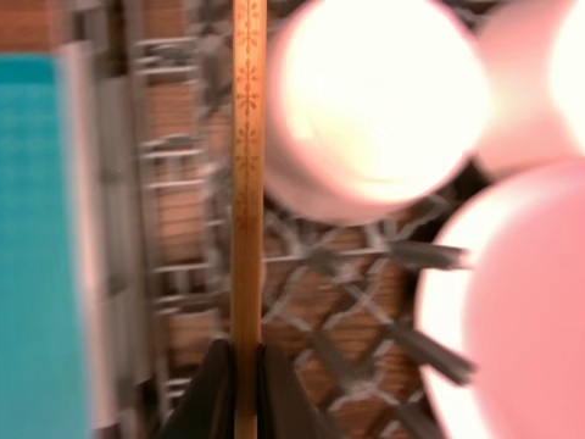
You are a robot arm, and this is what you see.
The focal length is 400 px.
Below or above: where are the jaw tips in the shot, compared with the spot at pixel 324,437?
The jaw tips appear above the spot at pixel 324,437 in the shot.

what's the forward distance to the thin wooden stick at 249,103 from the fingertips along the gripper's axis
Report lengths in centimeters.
The thin wooden stick at 249,103 lies ahead of the gripper tips, along the gripper axis, by 0.9 cm.

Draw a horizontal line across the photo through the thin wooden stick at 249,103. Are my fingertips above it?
No.

